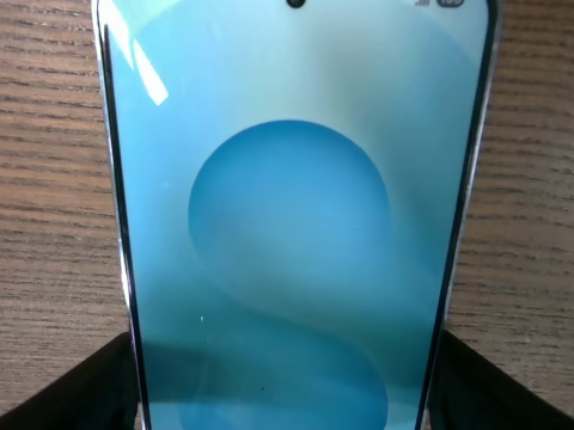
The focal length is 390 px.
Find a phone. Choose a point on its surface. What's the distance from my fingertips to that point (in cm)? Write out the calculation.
Where the fingertips would meet: pixel (280, 353), depth ~ 9.5 cm
Phone: pixel (295, 106), depth ~ 6.8 cm
Forward = object depth - fingertip depth = 6.8 - 9.5 = -2.7 cm
Right of the fingertips ~ 0.3 cm
Down from the fingertips ~ -5.3 cm
Total distance = sqrt(forward**2 + right**2 + down**2) = sqrt((-2.7)**2 + 0.3**2 + (-5.3)**2) = 6.0 cm
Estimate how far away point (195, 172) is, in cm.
7.1
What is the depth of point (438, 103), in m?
0.069
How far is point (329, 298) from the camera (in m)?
0.080
